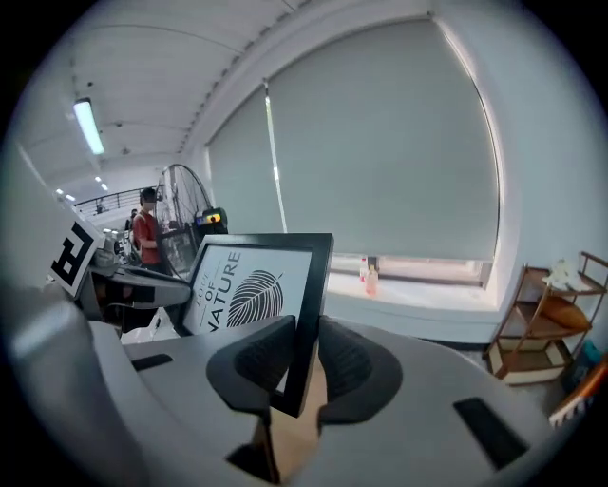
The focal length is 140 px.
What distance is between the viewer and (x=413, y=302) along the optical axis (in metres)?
0.886

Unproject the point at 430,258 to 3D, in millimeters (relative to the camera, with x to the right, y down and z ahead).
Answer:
(986, 114, 912)

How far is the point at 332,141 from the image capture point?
3.636ft

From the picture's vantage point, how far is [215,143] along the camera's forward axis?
2.193 meters

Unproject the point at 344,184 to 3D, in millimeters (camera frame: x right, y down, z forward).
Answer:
(346, -512, 1169)

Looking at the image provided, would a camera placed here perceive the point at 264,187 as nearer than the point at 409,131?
No

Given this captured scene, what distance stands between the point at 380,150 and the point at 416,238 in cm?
73.0

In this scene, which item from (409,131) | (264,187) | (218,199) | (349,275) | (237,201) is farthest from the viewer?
(218,199)

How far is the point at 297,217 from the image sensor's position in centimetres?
154.4

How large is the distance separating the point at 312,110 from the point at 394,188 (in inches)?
42.09

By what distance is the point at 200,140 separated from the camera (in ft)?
7.404

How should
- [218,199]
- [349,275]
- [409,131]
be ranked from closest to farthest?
[409,131], [349,275], [218,199]

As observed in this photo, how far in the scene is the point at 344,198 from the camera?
1205mm

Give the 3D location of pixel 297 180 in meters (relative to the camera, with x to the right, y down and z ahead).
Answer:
(-0.065, -0.652, 1.417)

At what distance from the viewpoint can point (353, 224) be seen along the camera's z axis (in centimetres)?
122.0

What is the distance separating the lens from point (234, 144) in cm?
187.3

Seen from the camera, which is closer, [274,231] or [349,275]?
[349,275]

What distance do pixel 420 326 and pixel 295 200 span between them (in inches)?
63.62

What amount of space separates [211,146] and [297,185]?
242.7 centimetres

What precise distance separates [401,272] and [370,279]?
0.400 m

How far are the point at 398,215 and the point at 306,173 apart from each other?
0.921 metres

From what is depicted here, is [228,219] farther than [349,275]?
Yes

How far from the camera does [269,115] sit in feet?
4.513
